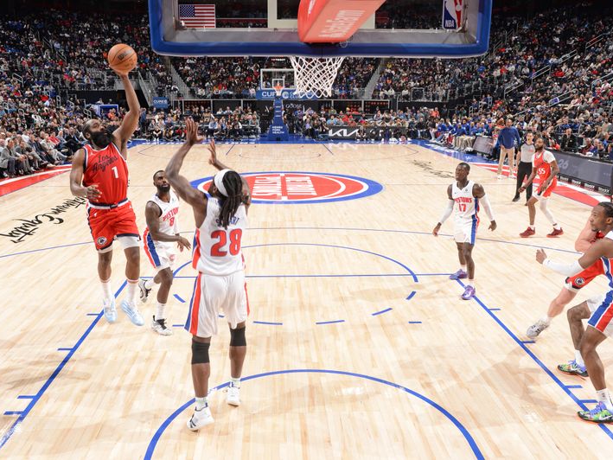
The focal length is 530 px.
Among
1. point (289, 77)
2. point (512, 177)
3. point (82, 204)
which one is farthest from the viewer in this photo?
point (289, 77)

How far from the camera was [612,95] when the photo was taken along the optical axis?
64.7ft

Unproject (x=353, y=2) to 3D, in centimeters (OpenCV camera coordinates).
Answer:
(54, -266, 616)

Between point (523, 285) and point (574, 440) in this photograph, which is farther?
point (523, 285)

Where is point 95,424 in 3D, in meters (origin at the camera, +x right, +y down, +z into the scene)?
(-1.53, 1.41, 3.80)

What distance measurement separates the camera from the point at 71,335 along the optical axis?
518cm

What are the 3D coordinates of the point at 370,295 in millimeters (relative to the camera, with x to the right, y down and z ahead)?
(761, 777, 6291)

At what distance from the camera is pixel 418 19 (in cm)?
831

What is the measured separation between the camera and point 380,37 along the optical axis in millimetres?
7797

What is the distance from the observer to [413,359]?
4.79 metres

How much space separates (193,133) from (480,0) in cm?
524

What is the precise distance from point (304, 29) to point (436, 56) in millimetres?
1946

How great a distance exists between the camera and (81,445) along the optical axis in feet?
11.7

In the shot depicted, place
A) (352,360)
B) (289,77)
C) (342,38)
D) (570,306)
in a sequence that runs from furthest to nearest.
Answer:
(289,77), (342,38), (570,306), (352,360)

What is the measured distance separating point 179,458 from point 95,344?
2.02 metres

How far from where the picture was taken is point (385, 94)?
1170 inches

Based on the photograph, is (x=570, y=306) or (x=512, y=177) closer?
(x=570, y=306)

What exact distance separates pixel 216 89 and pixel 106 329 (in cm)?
2628

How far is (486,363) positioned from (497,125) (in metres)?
15.9

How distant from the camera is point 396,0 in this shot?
8189 mm

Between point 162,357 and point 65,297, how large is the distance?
2.10 m

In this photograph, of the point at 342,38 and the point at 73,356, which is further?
the point at 342,38

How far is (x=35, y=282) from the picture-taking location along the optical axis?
6.64 meters
